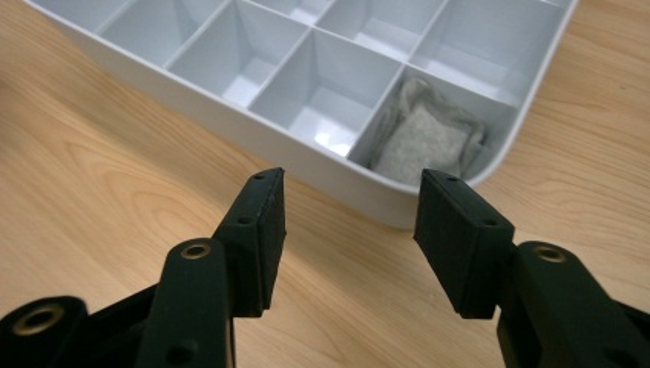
Q1. Camera-to-spot at 630,166 range?
A1. 20.7 centimetres

Q2. Distance from the spot at 374,262 to the spot at 586,178?
A2. 14.3 centimetres

Q3. Taking the spot at 402,172 as the closer one, how much farther is the spot at 97,154?
A3. 6.9 centimetres

Q4. Camera-to-spot at 586,178 range?
A4. 20.6 centimetres

Q5. How far is the spot at 374,262 from where the picture was taken?
A5. 19.7 centimetres

Q6. From this vantage point, how far off is the spot at 508,51?
A6. 23.2 centimetres

Q7. What is the true 3D distance from the spot at 293,253 to the spot at 508,51?
A7. 20.3 centimetres

Q8. Tell me the distance between the camera and the spot at 293,253.
A8. 20.3 centimetres

